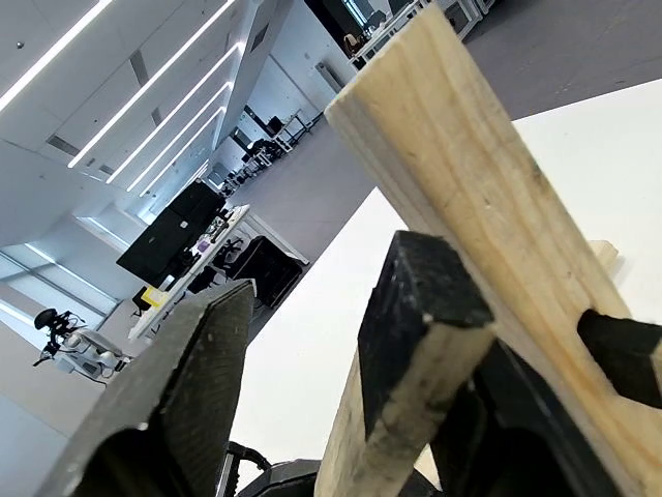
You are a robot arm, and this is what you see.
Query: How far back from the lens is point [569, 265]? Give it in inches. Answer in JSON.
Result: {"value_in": 3.7}
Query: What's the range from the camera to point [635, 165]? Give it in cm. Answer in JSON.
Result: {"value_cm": 27.6}
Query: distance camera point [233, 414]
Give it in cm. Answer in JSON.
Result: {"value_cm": 8.2}
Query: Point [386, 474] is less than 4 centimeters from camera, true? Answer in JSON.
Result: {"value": false}
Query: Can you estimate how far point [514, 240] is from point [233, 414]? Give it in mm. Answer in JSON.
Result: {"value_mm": 90}
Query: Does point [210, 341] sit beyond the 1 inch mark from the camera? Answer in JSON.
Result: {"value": true}
